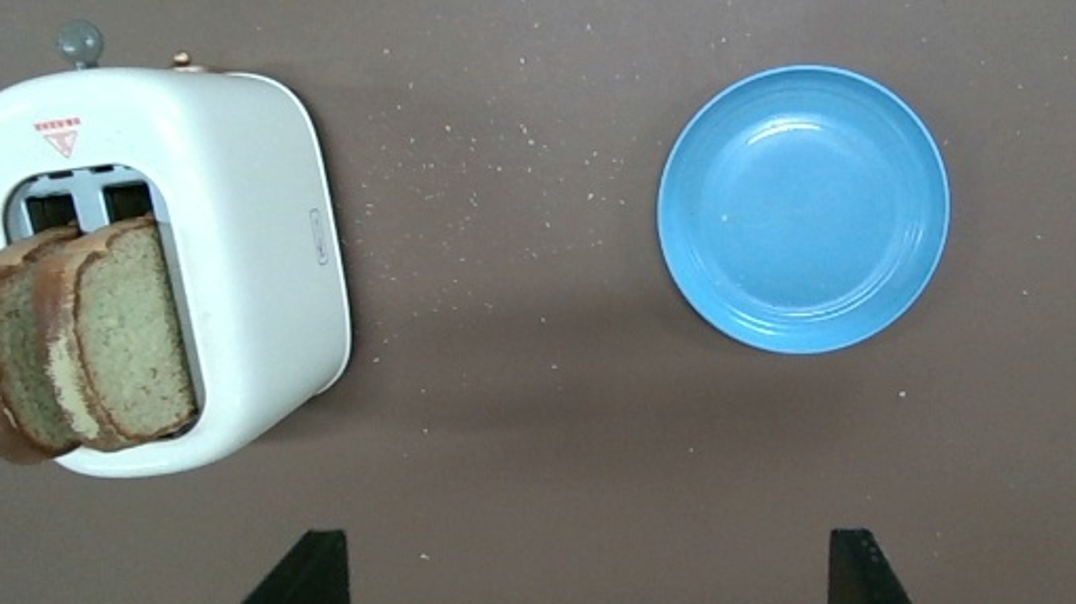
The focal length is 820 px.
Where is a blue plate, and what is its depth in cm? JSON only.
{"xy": [807, 186], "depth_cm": 56.9}
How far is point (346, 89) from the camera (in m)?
0.57
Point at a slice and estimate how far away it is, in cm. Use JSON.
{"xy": [110, 329], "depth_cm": 38.4}
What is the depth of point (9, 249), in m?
0.40
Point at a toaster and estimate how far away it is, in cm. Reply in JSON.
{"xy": [91, 146], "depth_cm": 41.6}
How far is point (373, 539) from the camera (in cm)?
62.0
